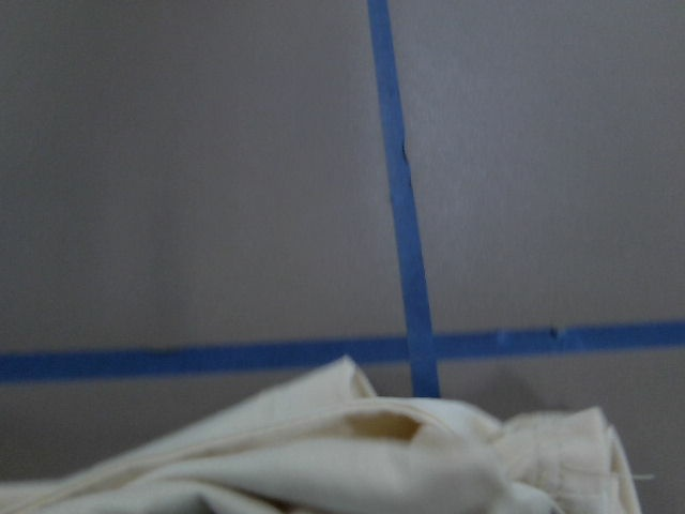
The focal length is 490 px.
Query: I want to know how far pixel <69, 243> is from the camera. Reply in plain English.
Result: In camera coordinates, pixel <69, 243> has a depth of 19.2 cm.
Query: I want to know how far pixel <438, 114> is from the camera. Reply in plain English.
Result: In camera coordinates, pixel <438, 114> has a depth of 22.5 cm.
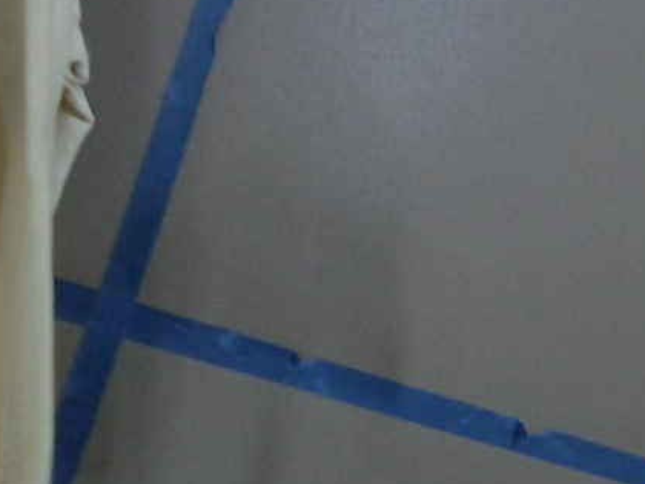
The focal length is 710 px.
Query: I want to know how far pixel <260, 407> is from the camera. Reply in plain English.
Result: In camera coordinates, pixel <260, 407> has a depth of 19.9 cm.
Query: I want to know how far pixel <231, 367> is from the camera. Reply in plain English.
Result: In camera coordinates, pixel <231, 367> has a depth of 19.7 cm.
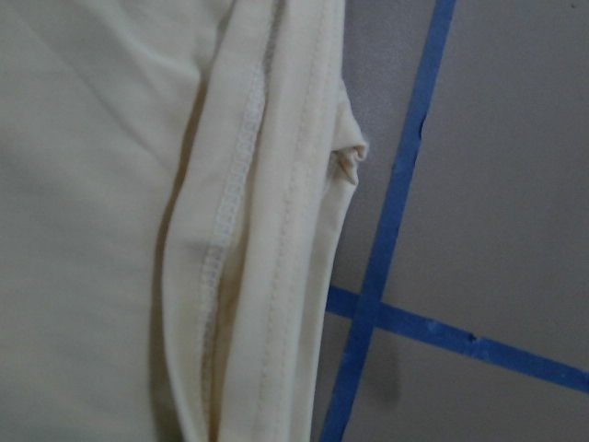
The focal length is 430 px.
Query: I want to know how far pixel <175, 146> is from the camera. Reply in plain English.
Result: In camera coordinates, pixel <175, 146> has a depth of 14.6 cm.
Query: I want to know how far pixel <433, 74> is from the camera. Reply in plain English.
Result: In camera coordinates, pixel <433, 74> has a depth of 19.1 cm.
